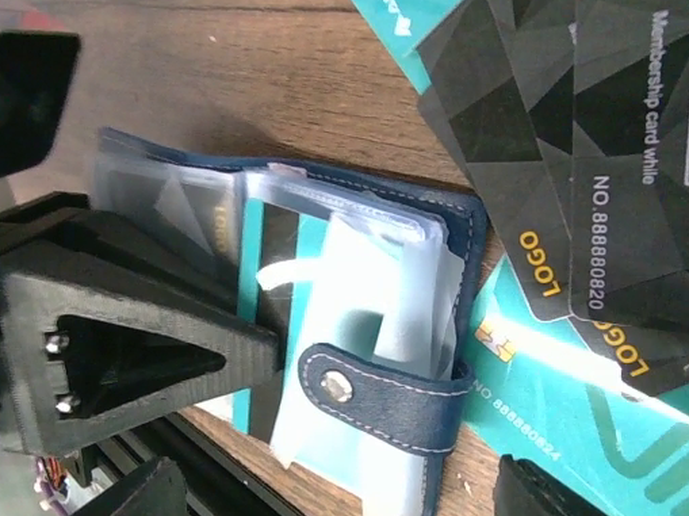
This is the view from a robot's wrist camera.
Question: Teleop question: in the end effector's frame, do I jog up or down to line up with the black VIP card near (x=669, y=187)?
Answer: Up.

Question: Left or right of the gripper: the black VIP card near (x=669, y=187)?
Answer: Right.

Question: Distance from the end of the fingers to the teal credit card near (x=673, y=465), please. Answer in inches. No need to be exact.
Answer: Approximately 3 in.

